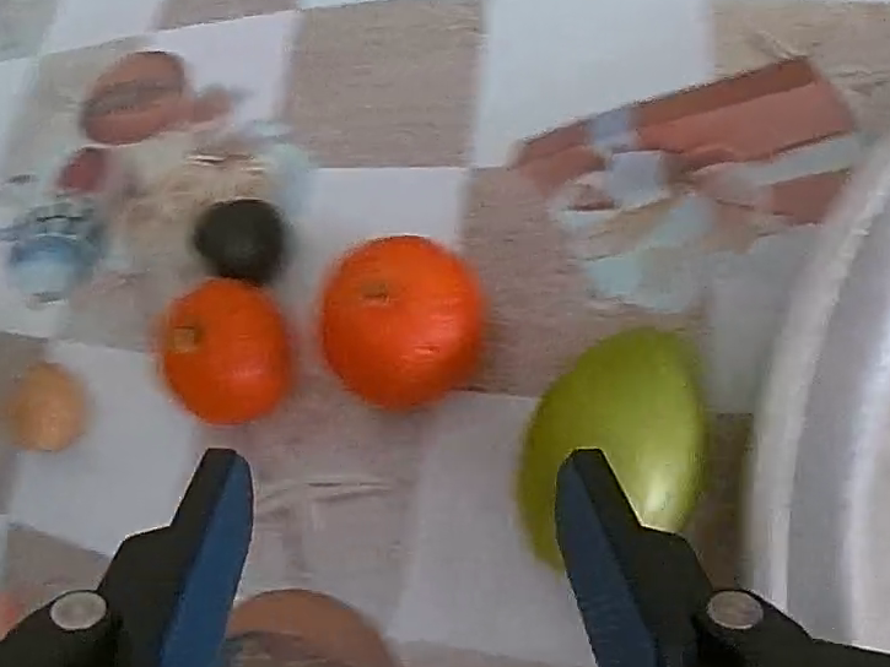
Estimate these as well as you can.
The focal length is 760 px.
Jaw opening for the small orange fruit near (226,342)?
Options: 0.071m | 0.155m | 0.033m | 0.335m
0.033m
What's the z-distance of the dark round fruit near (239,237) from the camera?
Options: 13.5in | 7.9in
7.9in
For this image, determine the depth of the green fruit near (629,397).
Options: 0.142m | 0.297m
0.142m
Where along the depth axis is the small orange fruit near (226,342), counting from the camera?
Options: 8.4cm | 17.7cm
17.7cm
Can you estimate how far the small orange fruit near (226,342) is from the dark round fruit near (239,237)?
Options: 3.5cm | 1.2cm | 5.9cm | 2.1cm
3.5cm
